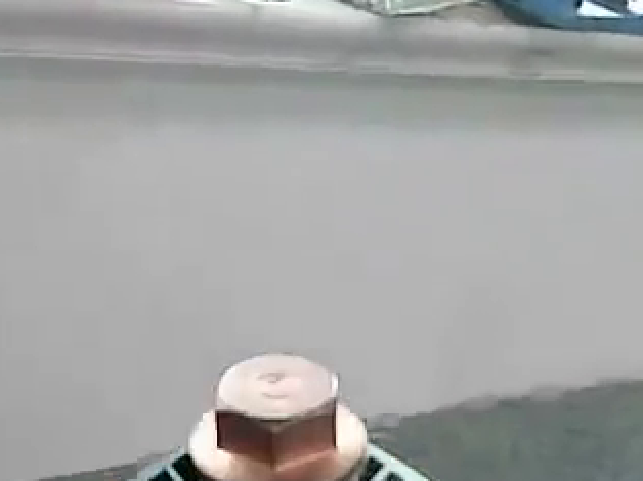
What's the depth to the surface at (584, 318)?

approximately 26.5 inches

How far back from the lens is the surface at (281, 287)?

approximately 20.4 inches

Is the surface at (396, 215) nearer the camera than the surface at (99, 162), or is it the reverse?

the surface at (99, 162)

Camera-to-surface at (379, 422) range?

approximately 23.6 inches

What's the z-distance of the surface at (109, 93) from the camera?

approximately 16.1 inches

